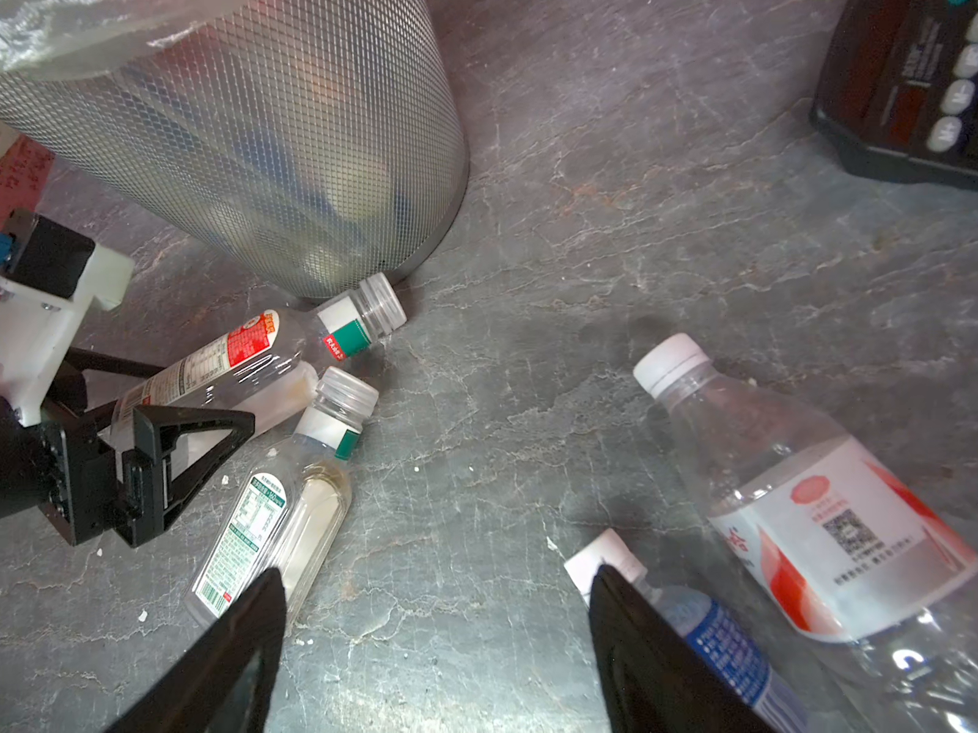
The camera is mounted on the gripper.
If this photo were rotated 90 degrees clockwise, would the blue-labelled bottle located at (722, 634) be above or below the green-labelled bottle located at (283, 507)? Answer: Below
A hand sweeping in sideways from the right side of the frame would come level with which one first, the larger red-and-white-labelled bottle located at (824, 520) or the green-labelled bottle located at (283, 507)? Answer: The larger red-and-white-labelled bottle
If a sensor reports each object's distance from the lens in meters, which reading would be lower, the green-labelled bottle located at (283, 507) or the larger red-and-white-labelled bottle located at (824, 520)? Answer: The larger red-and-white-labelled bottle
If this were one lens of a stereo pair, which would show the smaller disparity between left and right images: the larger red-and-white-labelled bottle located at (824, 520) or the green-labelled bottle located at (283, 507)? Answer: The green-labelled bottle
